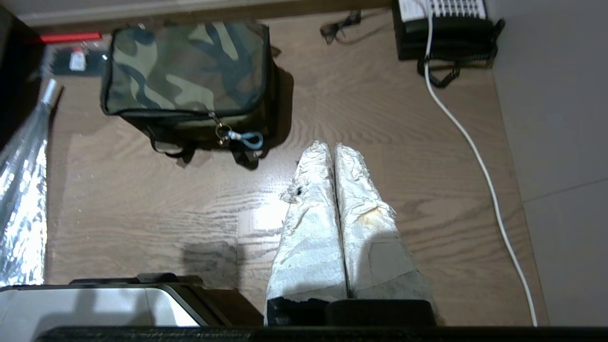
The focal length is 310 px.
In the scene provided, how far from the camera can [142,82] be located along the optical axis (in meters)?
0.577

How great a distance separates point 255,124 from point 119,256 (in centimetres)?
41.9

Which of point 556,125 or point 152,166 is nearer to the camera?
point 556,125

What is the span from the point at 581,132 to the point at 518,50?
224mm

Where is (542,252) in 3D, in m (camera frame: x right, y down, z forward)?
(0.445, 0.152, 0.576)

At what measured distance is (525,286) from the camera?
0.584m

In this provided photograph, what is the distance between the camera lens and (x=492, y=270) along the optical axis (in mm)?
596

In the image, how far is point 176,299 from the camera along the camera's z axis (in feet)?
1.289

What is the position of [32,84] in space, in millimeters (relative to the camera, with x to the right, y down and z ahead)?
(-709, -227, 791)

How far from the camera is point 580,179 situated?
47.8 centimetres

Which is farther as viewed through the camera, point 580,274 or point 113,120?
point 113,120

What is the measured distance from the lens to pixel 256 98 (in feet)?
1.839

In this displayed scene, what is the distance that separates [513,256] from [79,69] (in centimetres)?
109.4

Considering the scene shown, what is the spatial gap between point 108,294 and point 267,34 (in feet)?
1.630

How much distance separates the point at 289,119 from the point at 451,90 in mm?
376

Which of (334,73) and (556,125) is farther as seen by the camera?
(334,73)

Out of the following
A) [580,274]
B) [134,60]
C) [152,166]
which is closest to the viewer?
[580,274]

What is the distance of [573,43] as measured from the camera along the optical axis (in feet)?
1.565

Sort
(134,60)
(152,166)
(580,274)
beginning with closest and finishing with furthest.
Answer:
(580,274)
(134,60)
(152,166)

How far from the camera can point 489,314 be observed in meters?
0.578

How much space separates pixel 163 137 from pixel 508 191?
0.722m

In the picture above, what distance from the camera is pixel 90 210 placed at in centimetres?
70.1

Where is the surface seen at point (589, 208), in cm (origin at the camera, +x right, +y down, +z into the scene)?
(43.2, 5.4, 46.5)
